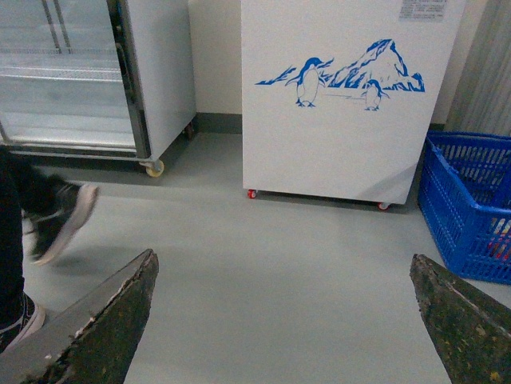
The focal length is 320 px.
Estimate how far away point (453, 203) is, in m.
0.785
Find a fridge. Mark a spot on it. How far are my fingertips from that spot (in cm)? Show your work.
Where the fingertips would meet: pixel (283, 263), depth ≈ 10.2 cm
Fridge: pixel (343, 75), depth ≈ 81.7 cm
Forward = object depth − fingertip depth = 81.7 − 10.2 = 71.5 cm
Right of the fingertips ≈ 21.9 cm
Down from the fingertips ≈ -33.2 cm
Straight-line distance = √(forward² + right² + down²) = √(71.5² + 21.9² + (-33.2)²) = 81.8 cm
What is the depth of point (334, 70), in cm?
81.6
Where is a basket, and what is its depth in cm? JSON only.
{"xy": [480, 234], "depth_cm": 72.4}
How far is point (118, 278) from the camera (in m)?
0.082
